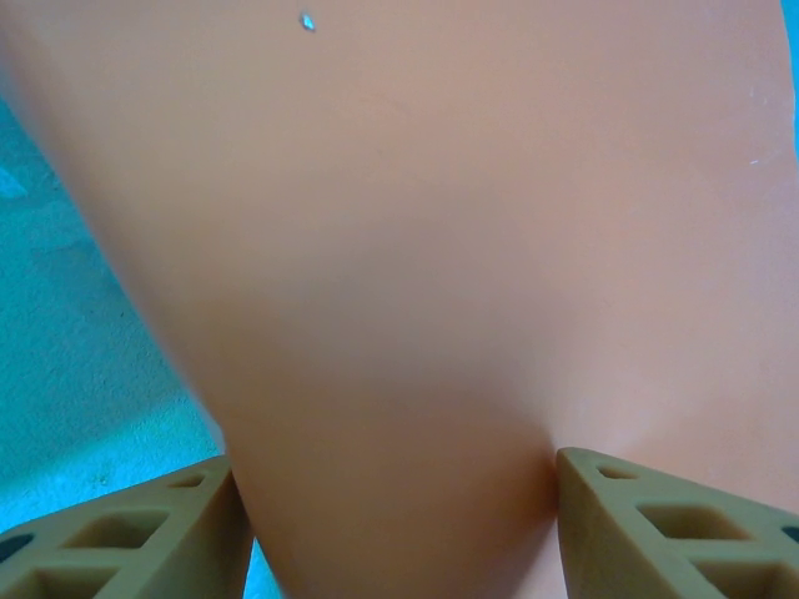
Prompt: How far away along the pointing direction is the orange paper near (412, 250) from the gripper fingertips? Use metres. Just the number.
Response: 0.018

